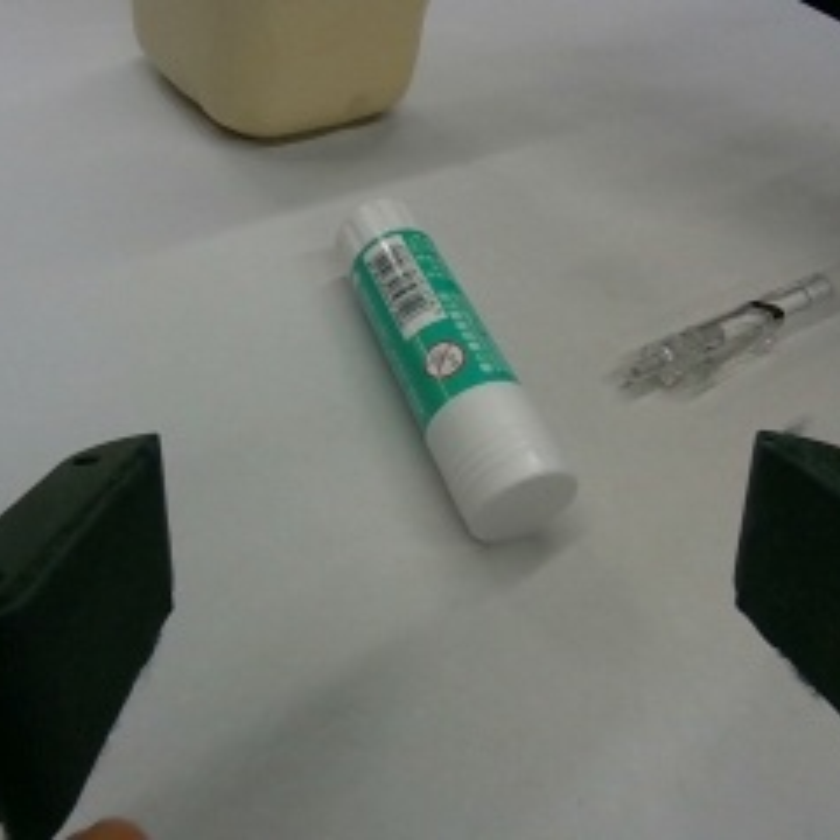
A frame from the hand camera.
In this photo, of the pen at (x=680, y=362) and the glue stick, the one closer to the camera is the glue stick.
In reality, the glue stick is 2.5 cm wide.
